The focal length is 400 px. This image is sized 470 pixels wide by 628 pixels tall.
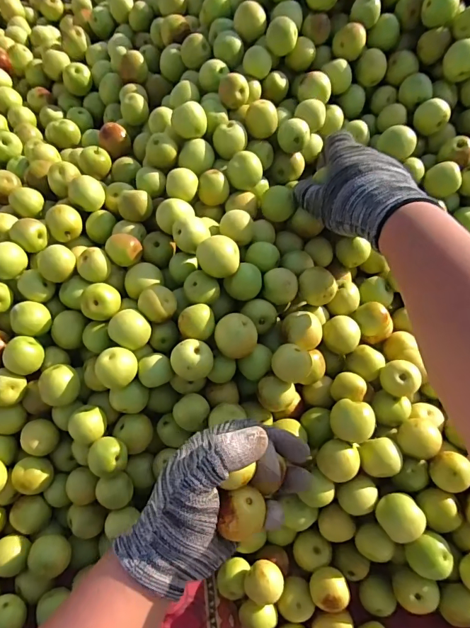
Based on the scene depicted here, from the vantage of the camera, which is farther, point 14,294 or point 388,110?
point 388,110

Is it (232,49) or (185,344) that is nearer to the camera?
(185,344)

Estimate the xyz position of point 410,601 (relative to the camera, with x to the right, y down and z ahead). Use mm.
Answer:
(143, 235, 323)

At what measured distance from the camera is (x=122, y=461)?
325 mm

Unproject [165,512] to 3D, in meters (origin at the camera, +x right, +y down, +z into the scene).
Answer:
(-0.042, 0.120, 0.235)

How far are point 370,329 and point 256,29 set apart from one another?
341 millimetres

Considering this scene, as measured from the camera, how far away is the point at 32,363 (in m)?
0.342

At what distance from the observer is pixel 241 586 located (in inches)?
13.15

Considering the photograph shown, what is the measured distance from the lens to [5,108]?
498mm

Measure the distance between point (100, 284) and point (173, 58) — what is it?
301mm

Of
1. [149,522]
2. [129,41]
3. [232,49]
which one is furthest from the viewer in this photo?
[129,41]

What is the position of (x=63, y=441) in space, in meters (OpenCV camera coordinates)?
(-0.158, 0.117, 0.359)

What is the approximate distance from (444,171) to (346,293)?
17.6 centimetres

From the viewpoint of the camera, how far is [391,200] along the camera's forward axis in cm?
30.9

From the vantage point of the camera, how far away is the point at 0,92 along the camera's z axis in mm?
506

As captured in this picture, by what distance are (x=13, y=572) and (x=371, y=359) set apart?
365 mm

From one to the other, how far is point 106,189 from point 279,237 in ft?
0.599

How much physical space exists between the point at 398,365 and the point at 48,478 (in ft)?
1.065

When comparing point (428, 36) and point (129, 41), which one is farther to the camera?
point (129, 41)

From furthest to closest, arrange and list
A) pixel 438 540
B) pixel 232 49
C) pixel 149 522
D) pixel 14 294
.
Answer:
1. pixel 232 49
2. pixel 14 294
3. pixel 438 540
4. pixel 149 522

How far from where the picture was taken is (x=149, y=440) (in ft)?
1.180

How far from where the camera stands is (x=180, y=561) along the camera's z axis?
242mm

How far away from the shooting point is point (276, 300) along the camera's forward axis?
0.374 metres
